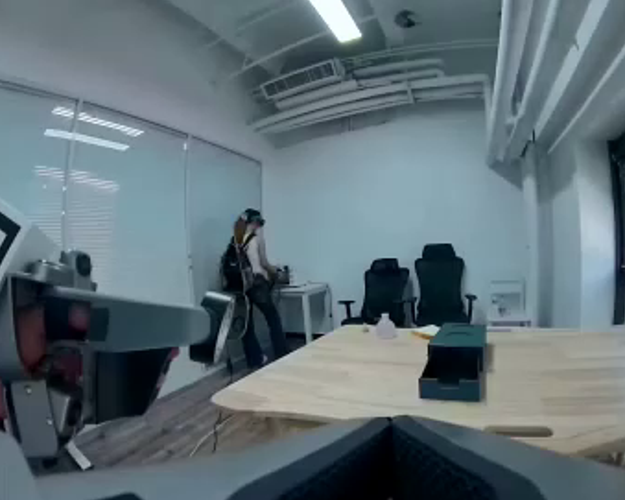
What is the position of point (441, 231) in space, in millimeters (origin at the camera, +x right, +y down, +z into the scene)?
(1356, -222, 2760)

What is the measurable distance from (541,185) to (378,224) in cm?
176.4

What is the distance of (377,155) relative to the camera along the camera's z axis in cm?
315.5

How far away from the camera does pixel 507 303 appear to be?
7.405 ft

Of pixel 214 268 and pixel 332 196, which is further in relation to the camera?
pixel 332 196

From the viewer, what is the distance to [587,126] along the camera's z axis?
1.095 m

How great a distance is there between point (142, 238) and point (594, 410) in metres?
2.959

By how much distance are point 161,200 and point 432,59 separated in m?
2.899

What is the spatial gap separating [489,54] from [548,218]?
71.54 inches

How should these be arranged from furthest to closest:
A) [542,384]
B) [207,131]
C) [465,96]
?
[207,131]
[465,96]
[542,384]

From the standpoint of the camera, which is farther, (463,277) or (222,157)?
(222,157)

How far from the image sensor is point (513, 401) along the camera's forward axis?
40.9cm

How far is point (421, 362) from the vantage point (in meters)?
0.720

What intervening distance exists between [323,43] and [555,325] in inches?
146.75

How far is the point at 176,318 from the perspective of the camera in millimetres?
174

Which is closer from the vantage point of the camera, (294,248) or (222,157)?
(222,157)

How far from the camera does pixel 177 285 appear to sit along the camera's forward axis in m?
2.691

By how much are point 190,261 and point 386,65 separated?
2.773m

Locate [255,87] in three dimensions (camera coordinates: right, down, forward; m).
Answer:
(-0.797, -2.048, 3.464)

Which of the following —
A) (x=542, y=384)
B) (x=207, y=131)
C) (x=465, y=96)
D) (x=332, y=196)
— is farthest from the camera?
(x=332, y=196)

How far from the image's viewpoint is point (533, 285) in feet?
6.324

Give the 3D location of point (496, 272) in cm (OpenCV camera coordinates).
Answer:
(187.7, 19.8, 244.4)

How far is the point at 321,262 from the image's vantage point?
3.480 m
